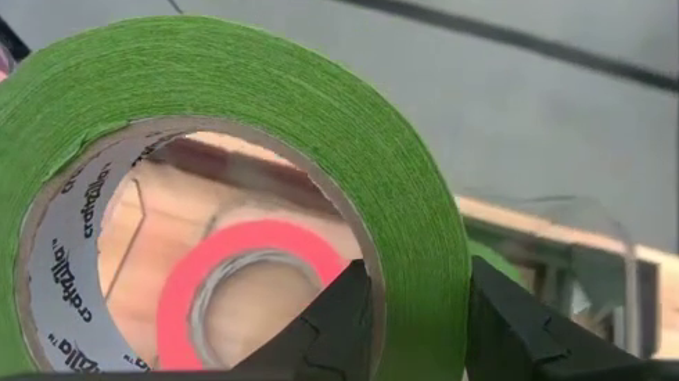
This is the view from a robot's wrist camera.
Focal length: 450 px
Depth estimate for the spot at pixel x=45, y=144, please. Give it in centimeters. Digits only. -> 9.6
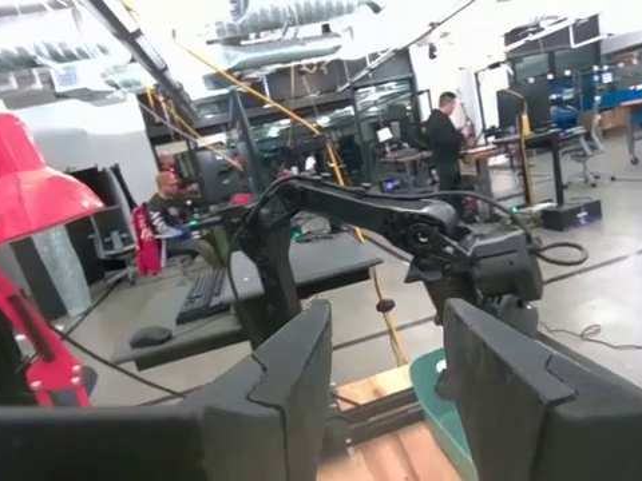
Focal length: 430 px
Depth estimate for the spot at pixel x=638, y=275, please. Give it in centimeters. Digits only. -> 284.8
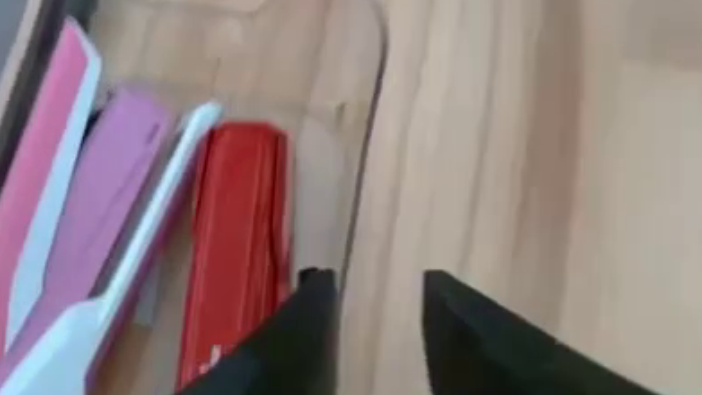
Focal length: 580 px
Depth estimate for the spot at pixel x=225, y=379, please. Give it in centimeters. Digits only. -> 6.5
